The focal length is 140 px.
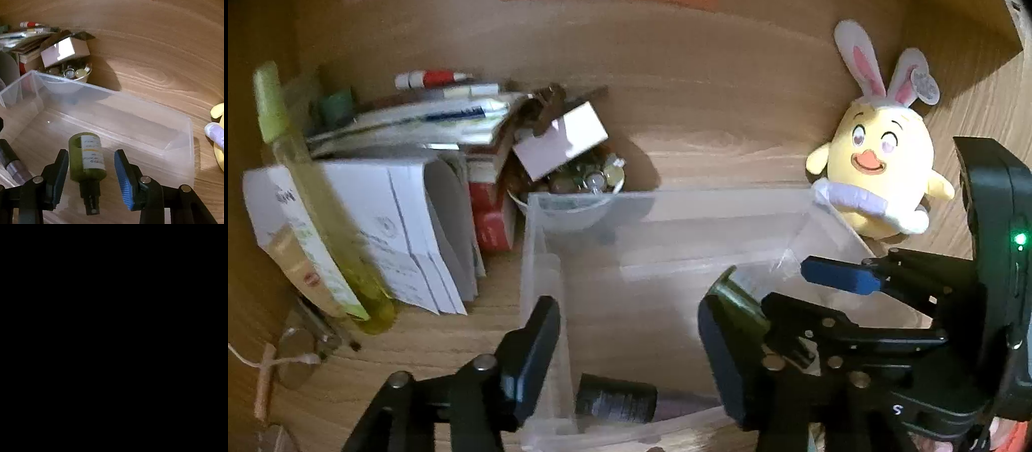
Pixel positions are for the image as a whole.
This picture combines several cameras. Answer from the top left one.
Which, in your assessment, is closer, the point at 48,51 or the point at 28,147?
the point at 28,147

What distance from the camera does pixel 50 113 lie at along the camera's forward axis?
0.23 metres

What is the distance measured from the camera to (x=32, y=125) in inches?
8.26

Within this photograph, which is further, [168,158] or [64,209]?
[168,158]

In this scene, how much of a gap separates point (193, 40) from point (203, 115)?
16.9cm

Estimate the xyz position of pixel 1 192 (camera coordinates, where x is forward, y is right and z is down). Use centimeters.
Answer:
(4.8, -5.9, 4.5)

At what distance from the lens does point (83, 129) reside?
220 mm

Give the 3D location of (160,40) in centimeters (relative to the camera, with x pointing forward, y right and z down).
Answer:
(22.1, 9.4, -13.0)

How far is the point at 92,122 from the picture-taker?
226mm

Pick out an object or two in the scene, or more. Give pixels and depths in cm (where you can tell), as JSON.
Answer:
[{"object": "dark tube", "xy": [10, 159], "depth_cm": 12.9}, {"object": "clear plastic box", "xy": [178, 150]}, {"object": "olive-green spray bottle", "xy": [88, 157], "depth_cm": 13.7}]

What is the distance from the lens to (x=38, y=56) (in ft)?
0.75

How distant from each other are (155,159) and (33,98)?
23.0 cm

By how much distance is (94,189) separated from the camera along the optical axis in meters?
0.12

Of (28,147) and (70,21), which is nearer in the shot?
(28,147)

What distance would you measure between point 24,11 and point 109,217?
45.8 cm

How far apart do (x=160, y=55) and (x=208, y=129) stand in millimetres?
160

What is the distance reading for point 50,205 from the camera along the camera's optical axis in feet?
0.18

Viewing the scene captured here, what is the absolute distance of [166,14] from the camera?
18.6 cm
